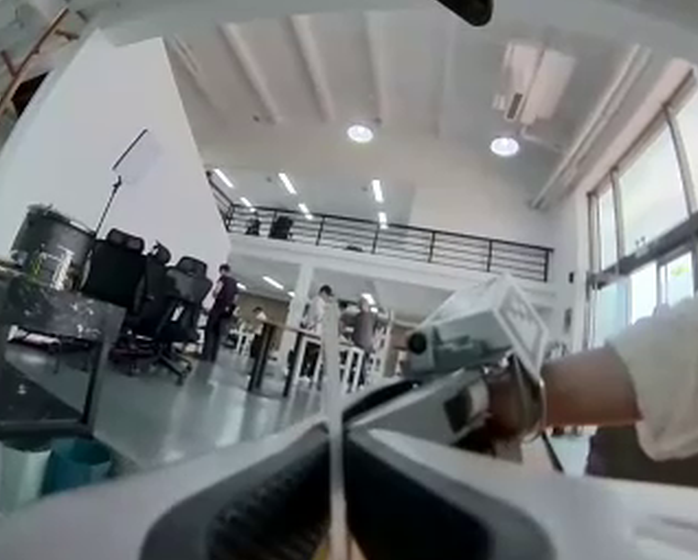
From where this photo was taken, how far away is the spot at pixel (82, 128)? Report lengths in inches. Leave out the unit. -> 79.0
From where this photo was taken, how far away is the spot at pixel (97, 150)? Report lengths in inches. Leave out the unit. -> 88.5
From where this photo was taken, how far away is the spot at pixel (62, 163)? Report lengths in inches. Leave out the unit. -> 75.7
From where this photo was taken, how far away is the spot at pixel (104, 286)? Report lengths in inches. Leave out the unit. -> 90.2
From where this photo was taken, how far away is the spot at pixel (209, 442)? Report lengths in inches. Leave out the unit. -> 59.8
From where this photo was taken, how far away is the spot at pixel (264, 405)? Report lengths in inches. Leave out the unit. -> 109.3
